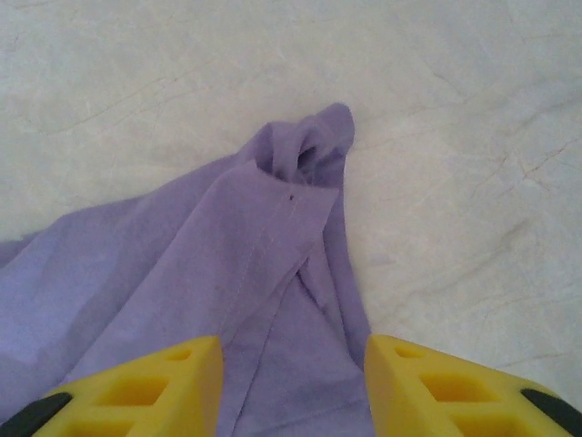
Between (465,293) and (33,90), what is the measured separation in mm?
254

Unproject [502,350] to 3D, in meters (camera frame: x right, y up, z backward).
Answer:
(0.111, -0.067, -0.182)

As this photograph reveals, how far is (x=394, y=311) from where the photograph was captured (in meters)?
0.185

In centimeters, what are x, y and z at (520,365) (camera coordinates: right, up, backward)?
(12.0, -7.5, -18.2)

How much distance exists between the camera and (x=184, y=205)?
183 mm

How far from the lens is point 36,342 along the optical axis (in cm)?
18.7

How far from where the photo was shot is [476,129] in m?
0.176

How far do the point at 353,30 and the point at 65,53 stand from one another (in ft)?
0.501

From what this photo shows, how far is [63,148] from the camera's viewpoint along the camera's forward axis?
0.194 m

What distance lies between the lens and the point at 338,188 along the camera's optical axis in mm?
180

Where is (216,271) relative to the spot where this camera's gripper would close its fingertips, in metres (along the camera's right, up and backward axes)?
(-0.035, 0.010, -0.080)

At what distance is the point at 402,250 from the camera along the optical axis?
183 millimetres

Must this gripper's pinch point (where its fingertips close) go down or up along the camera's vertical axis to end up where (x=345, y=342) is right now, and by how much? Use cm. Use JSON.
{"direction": "down", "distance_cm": 2.8}

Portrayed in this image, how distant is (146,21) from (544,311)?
0.832 ft

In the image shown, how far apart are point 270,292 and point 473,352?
0.110 m

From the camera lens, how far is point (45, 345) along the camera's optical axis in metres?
0.187

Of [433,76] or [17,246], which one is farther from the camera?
[17,246]

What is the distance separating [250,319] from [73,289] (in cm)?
9.4

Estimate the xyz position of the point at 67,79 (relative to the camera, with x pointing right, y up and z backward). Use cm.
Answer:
(-11.8, 7.6, -19.1)

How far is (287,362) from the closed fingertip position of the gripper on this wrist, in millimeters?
95

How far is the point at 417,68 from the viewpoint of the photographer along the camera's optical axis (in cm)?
17.6

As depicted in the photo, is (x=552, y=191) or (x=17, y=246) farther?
(x=17, y=246)

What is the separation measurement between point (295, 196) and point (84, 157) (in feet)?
0.389

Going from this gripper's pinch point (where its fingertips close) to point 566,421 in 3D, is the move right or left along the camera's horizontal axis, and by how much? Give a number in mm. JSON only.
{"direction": "right", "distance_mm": 42}
